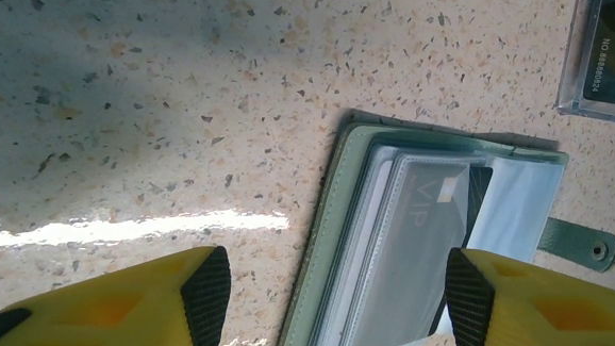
Q: Horizontally, relative to the card holder located at x=513, y=202, is the grey card located at x=412, y=266 left or right in the picture? Return JSON.
A: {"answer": "left"}
Q: From what you can see on screen, is the grey card located at x=412, y=266 up or down from the card holder located at x=513, y=202? Return JSON.
A: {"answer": "down"}
